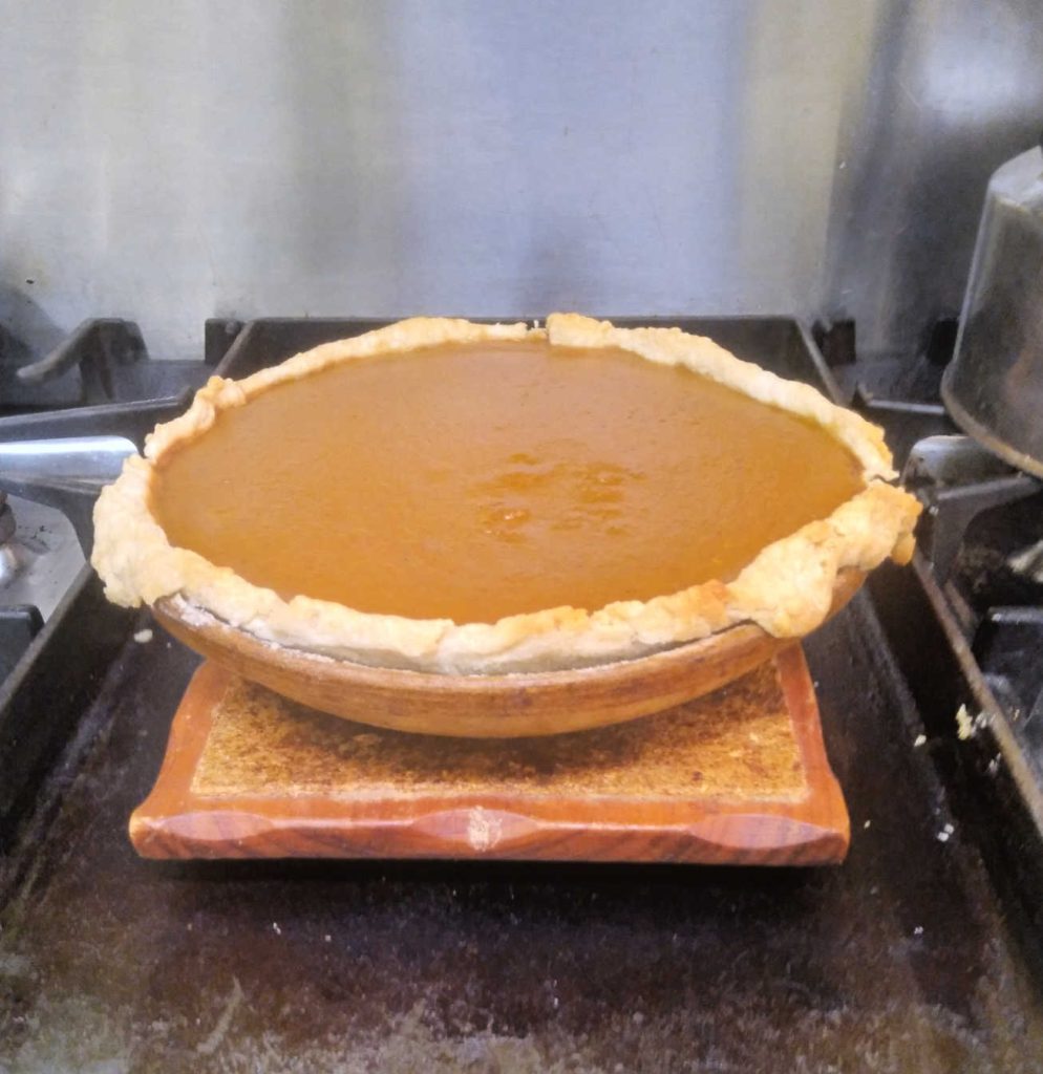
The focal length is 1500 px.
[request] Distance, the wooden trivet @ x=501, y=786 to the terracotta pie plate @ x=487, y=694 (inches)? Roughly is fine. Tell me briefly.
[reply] Approximately 2 inches.
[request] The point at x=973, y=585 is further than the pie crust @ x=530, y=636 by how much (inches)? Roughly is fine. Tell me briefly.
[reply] Approximately 7 inches.
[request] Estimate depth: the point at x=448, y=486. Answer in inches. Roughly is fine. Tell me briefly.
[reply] Maybe 21 inches.
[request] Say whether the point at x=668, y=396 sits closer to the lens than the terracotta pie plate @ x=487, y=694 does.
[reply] No.
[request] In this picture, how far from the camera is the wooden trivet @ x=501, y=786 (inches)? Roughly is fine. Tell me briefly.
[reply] 20 inches.
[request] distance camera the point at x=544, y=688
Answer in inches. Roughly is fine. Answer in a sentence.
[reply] I'd say 18 inches.
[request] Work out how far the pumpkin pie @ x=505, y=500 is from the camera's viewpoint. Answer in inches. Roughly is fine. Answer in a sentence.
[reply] I'd say 21 inches.
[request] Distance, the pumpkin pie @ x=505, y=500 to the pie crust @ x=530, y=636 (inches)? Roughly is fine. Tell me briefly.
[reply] About 3 inches apart.
